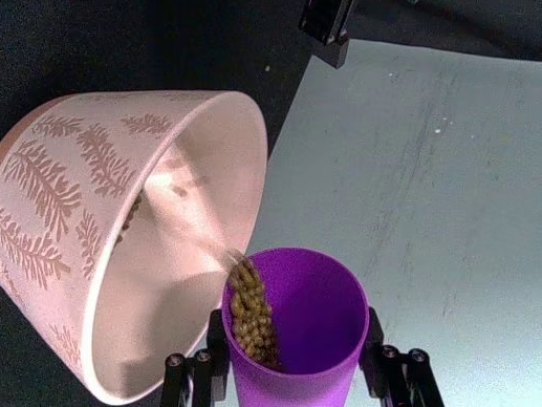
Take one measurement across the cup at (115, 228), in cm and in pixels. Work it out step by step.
Actual size ≈ 12.2 cm
Edge pixels: (22, 312), (256, 105)
Size in pixels = sqrt((256 - 22)^2 + (312 - 105)^2) = 312 px
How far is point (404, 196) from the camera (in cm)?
72.9
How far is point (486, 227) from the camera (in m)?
0.686
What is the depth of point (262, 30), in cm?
36.2
